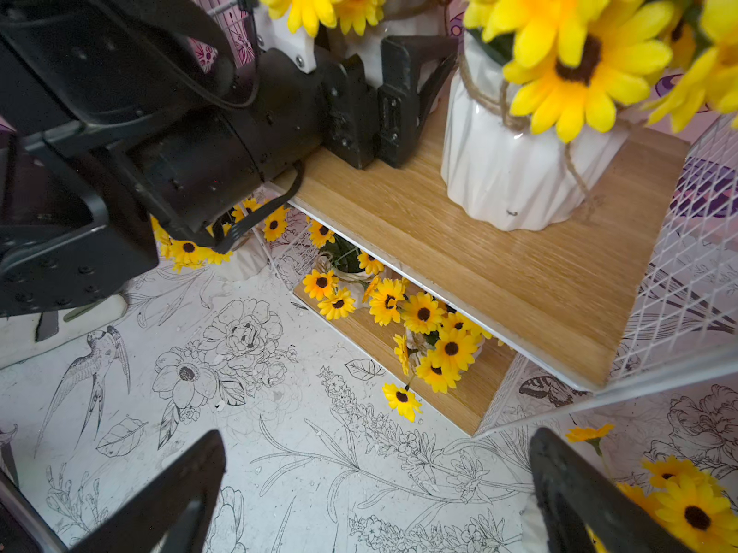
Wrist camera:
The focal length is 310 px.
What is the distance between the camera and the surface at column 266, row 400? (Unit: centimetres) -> 39.7
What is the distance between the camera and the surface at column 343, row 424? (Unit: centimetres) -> 37.7
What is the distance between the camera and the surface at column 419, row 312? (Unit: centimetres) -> 28.9
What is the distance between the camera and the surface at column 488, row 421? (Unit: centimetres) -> 36.6
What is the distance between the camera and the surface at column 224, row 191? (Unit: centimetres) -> 16.8
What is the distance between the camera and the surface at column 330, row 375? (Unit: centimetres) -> 40.4
